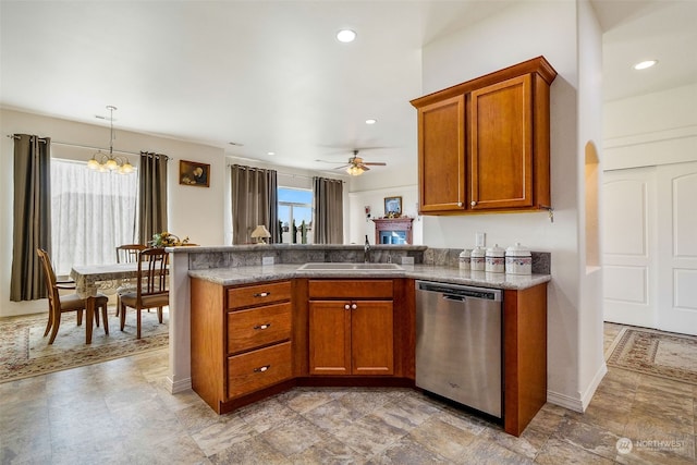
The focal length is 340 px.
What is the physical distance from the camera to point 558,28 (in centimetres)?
227

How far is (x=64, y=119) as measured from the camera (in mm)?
4852

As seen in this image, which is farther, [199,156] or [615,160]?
[199,156]

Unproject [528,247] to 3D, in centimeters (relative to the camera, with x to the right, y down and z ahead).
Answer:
(128, 11, 240)

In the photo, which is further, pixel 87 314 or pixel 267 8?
pixel 87 314

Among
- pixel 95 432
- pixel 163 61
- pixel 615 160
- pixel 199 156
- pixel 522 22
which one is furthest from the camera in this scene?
pixel 199 156

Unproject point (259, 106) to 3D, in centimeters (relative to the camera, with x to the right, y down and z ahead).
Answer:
(-116, -166, 443)

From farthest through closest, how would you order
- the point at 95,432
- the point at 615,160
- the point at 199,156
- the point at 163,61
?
the point at 199,156, the point at 615,160, the point at 163,61, the point at 95,432

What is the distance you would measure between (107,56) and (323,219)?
6022 millimetres

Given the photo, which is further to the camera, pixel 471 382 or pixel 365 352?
pixel 365 352

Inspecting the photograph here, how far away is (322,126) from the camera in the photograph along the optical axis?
534cm

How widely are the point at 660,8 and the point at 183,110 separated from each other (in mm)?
4949

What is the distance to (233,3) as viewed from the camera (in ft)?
7.97

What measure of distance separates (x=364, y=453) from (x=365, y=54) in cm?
314

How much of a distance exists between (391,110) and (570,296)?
334 centimetres

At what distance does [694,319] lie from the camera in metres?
3.63

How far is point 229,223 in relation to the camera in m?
7.12

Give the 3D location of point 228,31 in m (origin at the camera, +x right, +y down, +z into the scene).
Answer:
(-0.99, -1.65, 2.77)

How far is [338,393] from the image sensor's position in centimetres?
244

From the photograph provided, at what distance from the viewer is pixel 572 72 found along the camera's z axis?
2219 mm

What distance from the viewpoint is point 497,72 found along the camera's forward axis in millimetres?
2223

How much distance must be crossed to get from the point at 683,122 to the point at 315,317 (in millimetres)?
4454

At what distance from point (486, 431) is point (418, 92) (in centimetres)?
352
